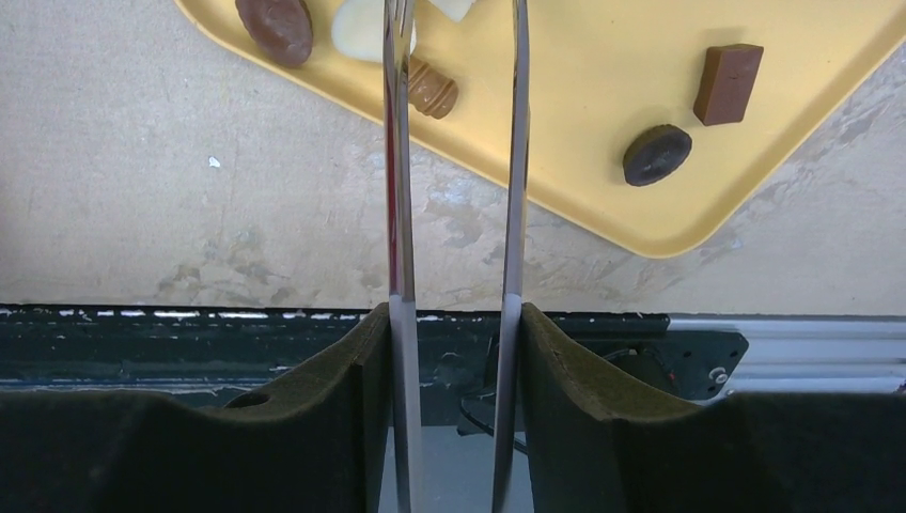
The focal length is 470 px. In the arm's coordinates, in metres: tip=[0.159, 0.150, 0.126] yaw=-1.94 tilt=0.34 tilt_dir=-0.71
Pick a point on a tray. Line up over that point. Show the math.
Tray: pixel (598, 107)
Spot straight below the gripper: (432, 171)
Error right in the picture ≈ 0.086 m
Error up in the picture ≈ 0.033 m
Picture right, in the arm's axes = (cos(yaw), sin(yaw)) = (cos(-1.94), sin(-1.94)) = (-0.361, -0.933)
Picture up, in the arm's axes = (-sin(yaw), cos(yaw)) = (0.933, -0.361)
Move = error right × picture right + error up × picture up = 0.086 × (-0.361, -0.933) + 0.033 × (0.933, -0.361) = (0.000, -0.092) m
New position = tip + move = (0.159, 0.150) + (0.000, -0.092) = (0.159, 0.058) m
Length of the move = √(0.000² + (-0.092)²) = 0.092 m
Lined up to begin with (within 0.02 m)? 0.092 ≥ 0.02, so no
